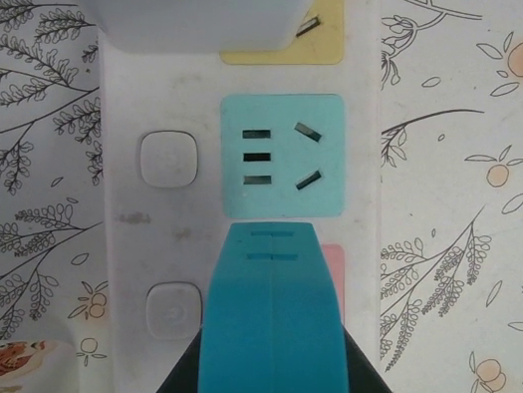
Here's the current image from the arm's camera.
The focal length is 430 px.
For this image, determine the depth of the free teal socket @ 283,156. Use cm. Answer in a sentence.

The camera sees the free teal socket @ 283,156 at a depth of 11.9 cm.

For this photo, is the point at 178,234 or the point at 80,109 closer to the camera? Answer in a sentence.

Checking the point at 178,234 against the point at 80,109, the one with less depth is the point at 178,234.

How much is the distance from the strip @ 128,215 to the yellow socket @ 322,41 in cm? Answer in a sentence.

A straight line from the strip @ 128,215 to the yellow socket @ 322,41 would be 7.1 cm long.

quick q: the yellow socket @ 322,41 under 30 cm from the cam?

yes

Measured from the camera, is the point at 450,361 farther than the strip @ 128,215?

yes

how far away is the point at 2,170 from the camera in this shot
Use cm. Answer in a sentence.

The camera is separated from the point at 2,170 by 14.3 cm.

